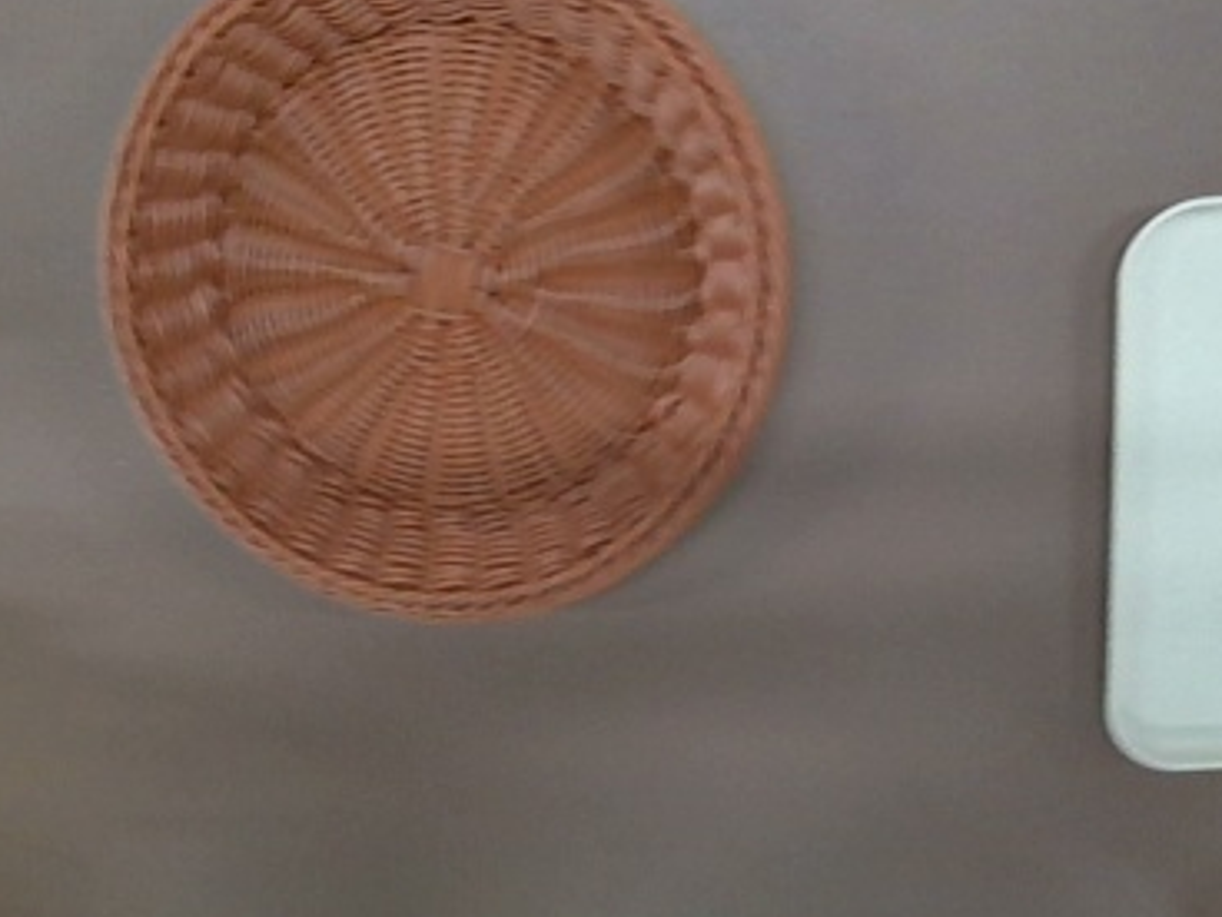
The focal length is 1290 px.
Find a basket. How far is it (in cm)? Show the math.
Position in the image: (449, 264)
Edge pixels: (104, 265), (788, 265)
Span in the image = 788 - 104 = 684 px
Physical span ≈ 29.0 cm
Distance from the camera = focal length · physical span / span in the image = 1290 · 29.0 / 684 = 54.7 cm
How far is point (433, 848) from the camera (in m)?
0.68
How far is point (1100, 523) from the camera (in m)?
0.59
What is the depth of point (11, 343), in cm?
62.4
